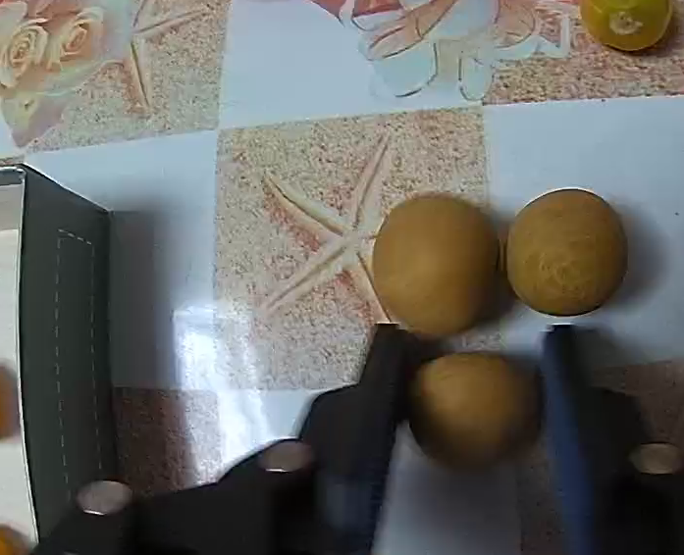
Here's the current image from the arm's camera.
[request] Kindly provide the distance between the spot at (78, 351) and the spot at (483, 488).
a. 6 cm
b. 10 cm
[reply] b
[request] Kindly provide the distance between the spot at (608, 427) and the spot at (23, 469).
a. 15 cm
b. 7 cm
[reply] a
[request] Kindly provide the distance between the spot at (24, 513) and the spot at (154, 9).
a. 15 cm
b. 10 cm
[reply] a
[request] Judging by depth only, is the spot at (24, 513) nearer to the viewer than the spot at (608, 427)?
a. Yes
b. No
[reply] b
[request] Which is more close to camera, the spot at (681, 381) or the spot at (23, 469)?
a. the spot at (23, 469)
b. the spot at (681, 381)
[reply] b
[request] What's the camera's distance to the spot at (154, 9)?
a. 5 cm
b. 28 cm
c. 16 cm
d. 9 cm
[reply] c
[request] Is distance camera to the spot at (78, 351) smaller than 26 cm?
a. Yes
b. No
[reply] a
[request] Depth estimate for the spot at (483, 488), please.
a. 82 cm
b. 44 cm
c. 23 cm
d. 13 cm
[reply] d
